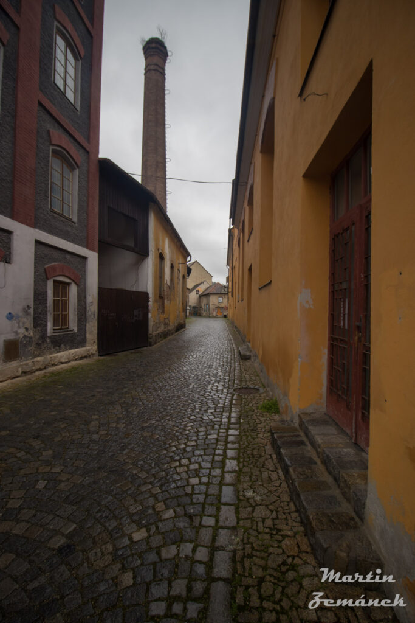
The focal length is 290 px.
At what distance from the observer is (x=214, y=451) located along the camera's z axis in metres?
3.03

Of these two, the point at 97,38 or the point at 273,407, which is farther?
the point at 97,38

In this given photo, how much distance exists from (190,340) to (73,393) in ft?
27.5

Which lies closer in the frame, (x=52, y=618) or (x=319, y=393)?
(x=52, y=618)

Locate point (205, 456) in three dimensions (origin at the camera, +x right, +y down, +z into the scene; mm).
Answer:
(-24, 1455, 2924)

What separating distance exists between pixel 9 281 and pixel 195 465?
5.40 meters

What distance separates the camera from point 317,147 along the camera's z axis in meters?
2.79

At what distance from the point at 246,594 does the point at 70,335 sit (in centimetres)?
757

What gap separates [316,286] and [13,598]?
10.6 ft

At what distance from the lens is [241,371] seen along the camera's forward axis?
272 inches

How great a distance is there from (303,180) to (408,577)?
3.22 metres

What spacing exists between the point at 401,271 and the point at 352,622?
1.64 m

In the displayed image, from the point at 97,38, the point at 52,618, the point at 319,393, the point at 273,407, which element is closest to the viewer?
the point at 52,618

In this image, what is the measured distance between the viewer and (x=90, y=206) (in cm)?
888

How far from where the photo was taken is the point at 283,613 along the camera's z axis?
139 centimetres

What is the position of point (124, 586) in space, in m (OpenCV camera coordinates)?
(-0.44, 1.45, 1.53)

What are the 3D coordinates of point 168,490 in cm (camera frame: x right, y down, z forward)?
(-32, 145, 236)

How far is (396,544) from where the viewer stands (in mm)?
1387

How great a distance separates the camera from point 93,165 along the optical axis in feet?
29.4

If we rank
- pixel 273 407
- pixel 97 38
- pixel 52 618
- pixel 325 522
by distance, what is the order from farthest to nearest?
pixel 97 38 > pixel 273 407 > pixel 325 522 > pixel 52 618

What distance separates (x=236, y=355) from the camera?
909 centimetres

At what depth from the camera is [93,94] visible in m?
9.03

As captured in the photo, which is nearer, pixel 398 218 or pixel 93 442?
pixel 398 218
